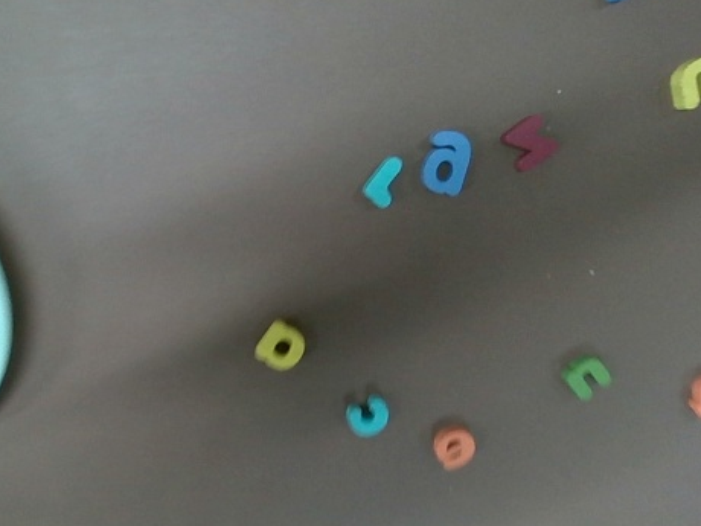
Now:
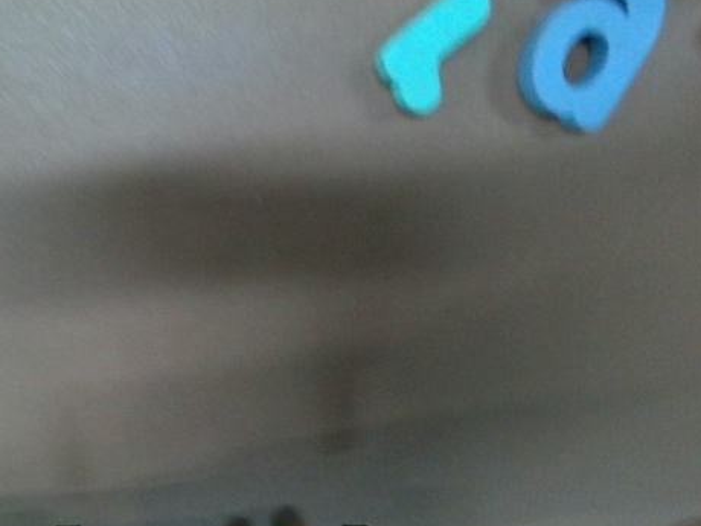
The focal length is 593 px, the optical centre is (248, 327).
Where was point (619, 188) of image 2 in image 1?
[478, 211]
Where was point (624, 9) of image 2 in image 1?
[454, 150]
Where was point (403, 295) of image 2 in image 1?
[397, 277]
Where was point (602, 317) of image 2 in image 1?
[489, 265]
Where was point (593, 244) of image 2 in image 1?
[474, 236]
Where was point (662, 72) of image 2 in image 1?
[480, 163]
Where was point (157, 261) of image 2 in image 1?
[293, 287]
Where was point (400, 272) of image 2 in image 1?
[393, 268]
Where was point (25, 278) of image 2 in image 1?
[242, 306]
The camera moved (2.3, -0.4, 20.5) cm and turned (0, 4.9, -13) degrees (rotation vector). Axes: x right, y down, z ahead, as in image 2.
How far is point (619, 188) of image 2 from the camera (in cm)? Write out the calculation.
In image 1: (478, 211)
Lens distortion: small
Corrected for the turn = (478, 211) rotated by (0, -4.9, 13) degrees = (441, 262)
Parallax in x = 441 - 619 = -178 px
Pixels from centre = 441 - 248 = 193 px
Depth = (focal length * move right - pixels from centre * move ahead) / parallax = (593 * 2.3 - 193 * 20.5) / (-178) = (1363.9 - 3956.5) / (-178) = -2592.6 / (-178) = 14.6 cm
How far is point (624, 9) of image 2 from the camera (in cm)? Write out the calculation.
In image 1: (454, 150)
Lens distortion: small
Corrected for the turn = (454, 150) rotated by (0, -4.9, 13) degrees = (432, 199)
Parallax in x = 432 - 624 = -192 px
Pixels from centre = 432 - 248 = 184 px
Depth = (focal length * move right - pixels from centre * move ahead) / parallax = (593 * 2.3 - 184 * 20.5) / (-192) = (1363.9 - 3772) / (-192) = -2408.1 / (-192) = 12.5 cm
